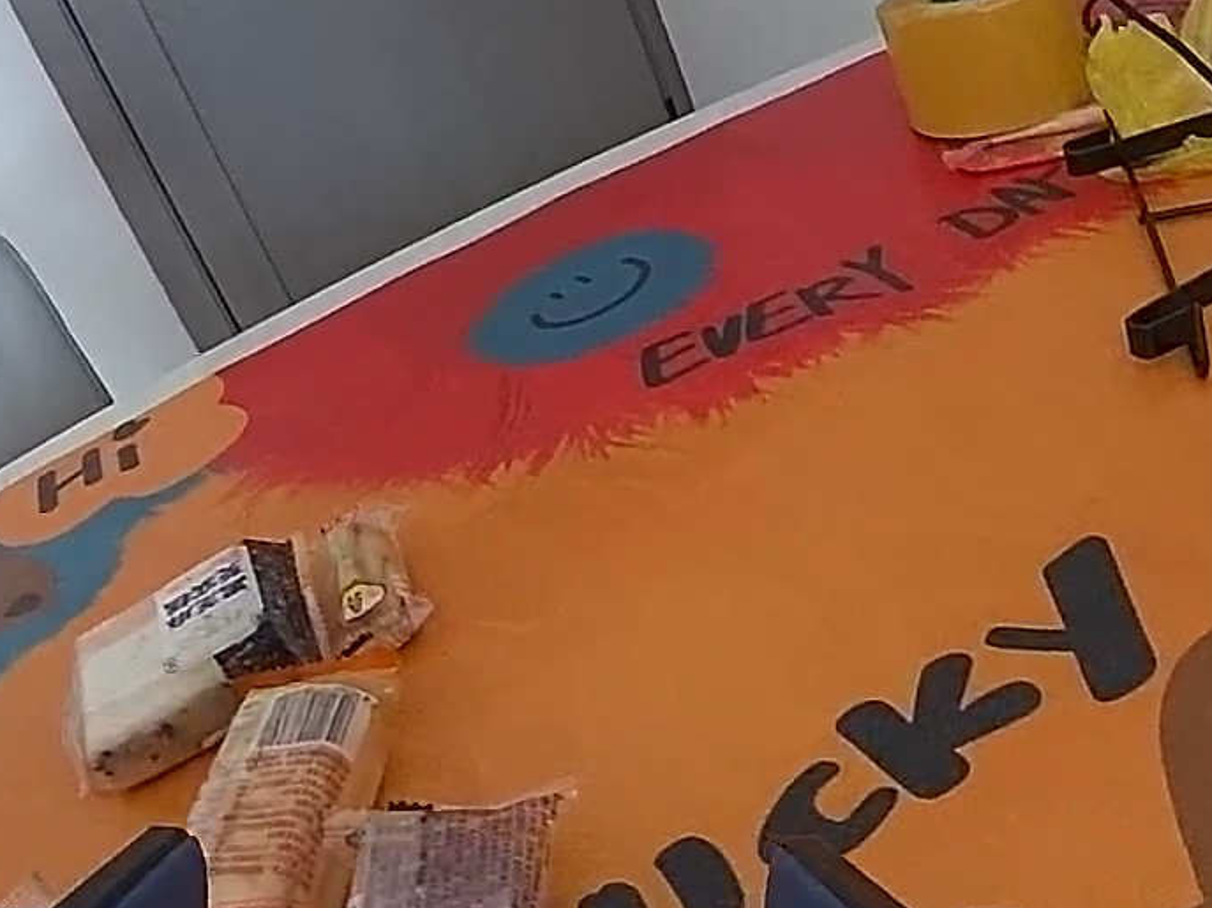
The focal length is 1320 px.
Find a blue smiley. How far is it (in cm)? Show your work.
Location: (593, 295)
Edge pixels: (479, 352), (704, 240)
Span in the image = sqrt((704 - 479)^2 + (352 - 240)^2) = 251 px
Real span ≈ 9.4 cm
Depth = focal length * real span / span in the image = 1320 * 9.4 / 251 = 49.4 cm
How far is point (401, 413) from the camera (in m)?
0.459
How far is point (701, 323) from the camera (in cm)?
42.5
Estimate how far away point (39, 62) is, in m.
1.749
